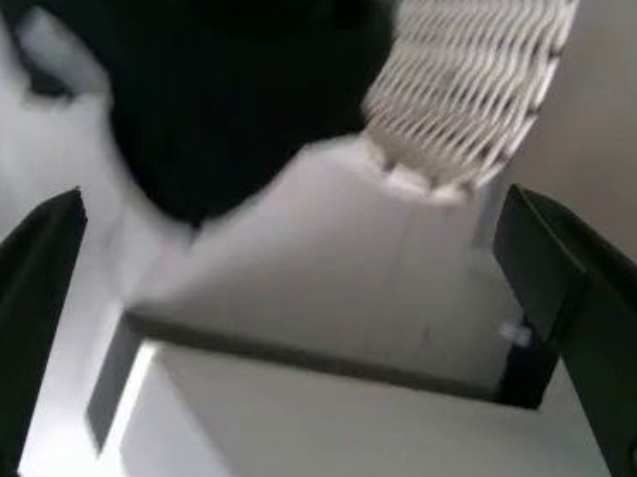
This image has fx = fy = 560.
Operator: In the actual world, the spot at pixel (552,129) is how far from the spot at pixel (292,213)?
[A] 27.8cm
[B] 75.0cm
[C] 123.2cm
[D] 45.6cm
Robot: D
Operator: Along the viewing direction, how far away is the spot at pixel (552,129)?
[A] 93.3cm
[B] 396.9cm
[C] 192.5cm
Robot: A
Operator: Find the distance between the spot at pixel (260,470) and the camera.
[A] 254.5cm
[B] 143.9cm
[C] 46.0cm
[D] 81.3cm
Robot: C
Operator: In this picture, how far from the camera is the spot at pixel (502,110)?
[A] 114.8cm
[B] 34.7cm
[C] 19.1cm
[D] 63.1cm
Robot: B
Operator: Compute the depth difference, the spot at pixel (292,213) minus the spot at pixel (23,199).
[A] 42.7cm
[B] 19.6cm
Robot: B
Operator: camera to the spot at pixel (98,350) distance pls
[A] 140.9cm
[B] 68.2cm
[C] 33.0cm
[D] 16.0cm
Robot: B
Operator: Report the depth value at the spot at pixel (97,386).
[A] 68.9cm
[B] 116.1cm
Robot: A
